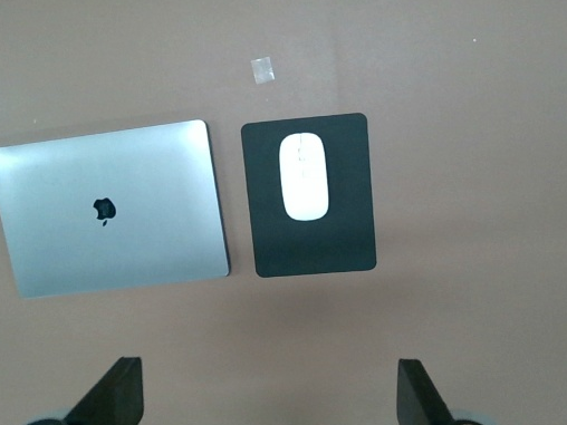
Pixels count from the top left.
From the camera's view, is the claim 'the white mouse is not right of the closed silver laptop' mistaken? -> yes
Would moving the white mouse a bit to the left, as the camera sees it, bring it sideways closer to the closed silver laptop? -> yes
